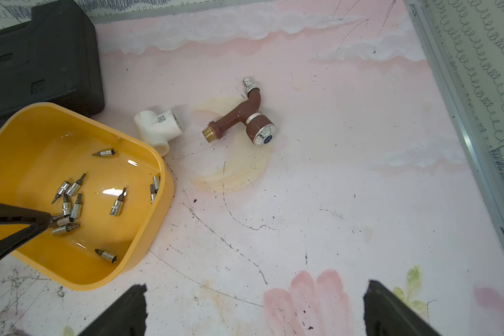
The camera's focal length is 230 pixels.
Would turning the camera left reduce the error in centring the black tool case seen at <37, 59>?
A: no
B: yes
B
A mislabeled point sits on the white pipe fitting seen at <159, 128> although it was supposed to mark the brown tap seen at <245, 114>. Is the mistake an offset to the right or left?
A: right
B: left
B
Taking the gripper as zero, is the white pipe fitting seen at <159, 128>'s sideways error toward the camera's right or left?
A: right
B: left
B
